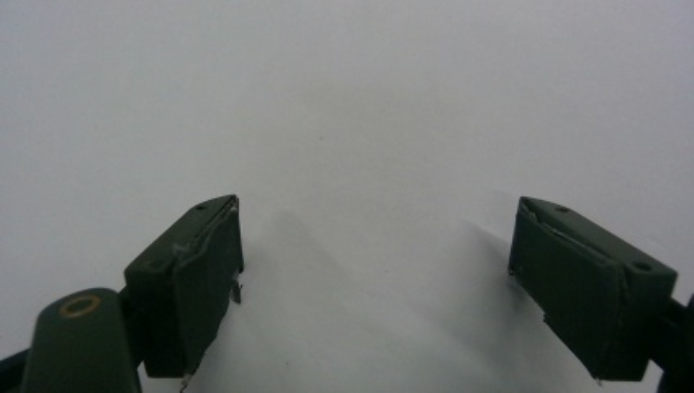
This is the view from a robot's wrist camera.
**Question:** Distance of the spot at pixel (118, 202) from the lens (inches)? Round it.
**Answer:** 4

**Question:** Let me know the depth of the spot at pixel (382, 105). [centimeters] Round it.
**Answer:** 14

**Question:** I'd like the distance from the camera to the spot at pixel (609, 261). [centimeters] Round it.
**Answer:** 6

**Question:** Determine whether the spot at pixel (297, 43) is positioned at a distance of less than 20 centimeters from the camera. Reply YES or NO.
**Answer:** YES

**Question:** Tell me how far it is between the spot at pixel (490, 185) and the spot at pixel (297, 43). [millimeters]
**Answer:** 98

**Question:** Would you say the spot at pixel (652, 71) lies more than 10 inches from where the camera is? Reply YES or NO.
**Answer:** NO

